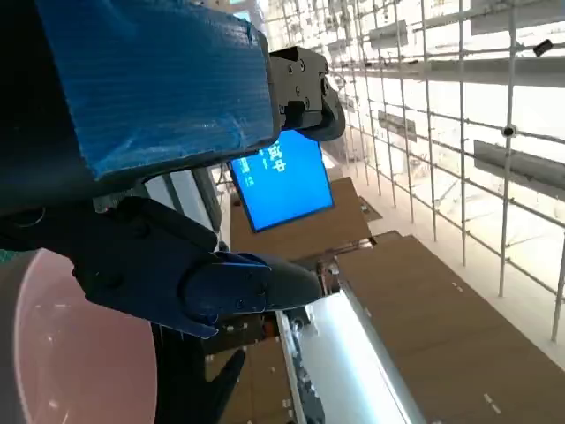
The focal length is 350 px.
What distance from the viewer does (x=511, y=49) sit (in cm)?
240.3

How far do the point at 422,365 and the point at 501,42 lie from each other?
2405 mm

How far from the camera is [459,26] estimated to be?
9.548ft

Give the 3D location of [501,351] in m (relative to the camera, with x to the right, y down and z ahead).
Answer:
(1.346, 0.836, 2.092)

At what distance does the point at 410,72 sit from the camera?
3.842 meters

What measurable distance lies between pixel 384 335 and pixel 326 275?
4.809ft

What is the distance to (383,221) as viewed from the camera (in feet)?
15.385

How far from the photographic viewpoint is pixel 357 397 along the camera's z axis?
2504 mm

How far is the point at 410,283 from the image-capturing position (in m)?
2.794

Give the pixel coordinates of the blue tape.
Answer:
(150,75)

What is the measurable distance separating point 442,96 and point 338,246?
6.421 ft

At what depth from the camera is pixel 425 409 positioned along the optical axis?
1.886 meters

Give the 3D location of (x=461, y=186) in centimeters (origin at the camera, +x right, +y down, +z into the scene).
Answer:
(186.7, -28.4, 357.4)

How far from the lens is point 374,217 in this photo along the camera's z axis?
4797mm

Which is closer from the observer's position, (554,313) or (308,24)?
(554,313)

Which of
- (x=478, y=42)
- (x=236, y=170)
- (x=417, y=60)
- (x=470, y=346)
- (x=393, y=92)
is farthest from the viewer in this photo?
(x=393, y=92)

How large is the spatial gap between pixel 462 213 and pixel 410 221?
1.018 meters

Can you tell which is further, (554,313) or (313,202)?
(554,313)
